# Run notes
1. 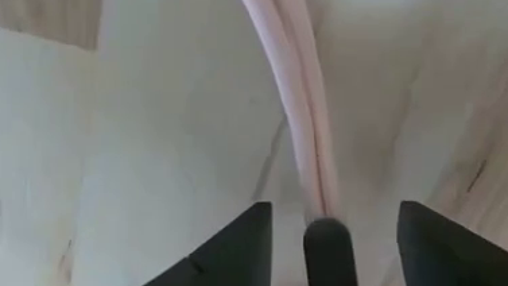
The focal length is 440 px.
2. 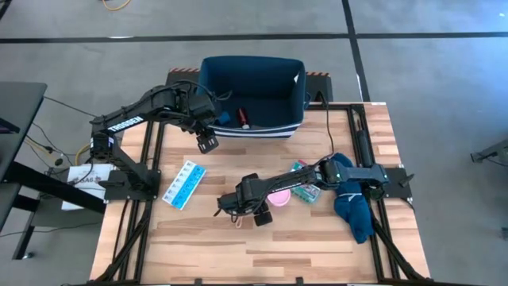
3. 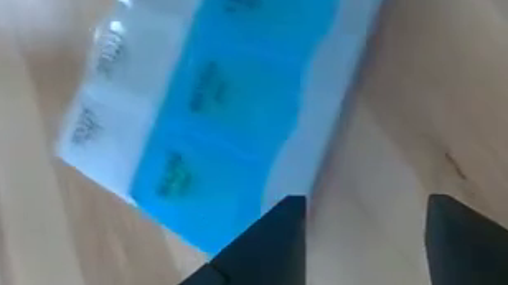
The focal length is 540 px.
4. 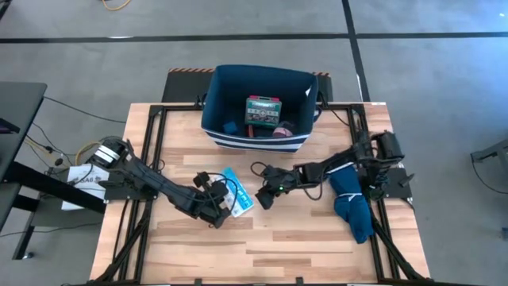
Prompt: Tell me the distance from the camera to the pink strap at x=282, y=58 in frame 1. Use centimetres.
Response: 9 cm.

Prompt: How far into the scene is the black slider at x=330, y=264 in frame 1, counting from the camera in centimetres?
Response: 10 cm.

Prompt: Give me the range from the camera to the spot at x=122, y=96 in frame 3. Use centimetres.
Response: 17 cm.

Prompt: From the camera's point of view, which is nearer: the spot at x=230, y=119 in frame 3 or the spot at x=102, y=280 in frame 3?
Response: The spot at x=230, y=119 in frame 3.

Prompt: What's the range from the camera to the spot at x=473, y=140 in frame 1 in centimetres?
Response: 11 cm.

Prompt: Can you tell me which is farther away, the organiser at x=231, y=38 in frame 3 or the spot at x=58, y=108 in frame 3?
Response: The spot at x=58, y=108 in frame 3.

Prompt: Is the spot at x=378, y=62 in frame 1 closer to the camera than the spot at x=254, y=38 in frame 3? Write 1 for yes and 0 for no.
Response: 1

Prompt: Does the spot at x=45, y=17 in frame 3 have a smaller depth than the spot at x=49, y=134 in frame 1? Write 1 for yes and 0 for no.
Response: 0

